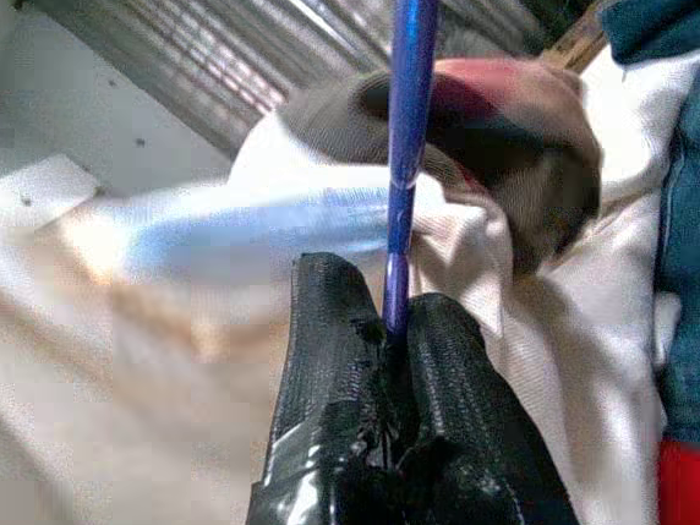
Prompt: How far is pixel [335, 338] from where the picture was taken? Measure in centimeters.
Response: 6.9 centimeters.

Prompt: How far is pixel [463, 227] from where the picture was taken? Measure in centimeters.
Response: 12.3 centimeters.

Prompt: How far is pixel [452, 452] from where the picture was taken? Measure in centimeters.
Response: 6.0 centimeters.

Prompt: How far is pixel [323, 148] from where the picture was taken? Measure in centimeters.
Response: 12.3 centimeters.

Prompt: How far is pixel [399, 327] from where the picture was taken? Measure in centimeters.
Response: 8.4 centimeters.

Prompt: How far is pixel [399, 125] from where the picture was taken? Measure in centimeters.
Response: 7.3 centimeters.

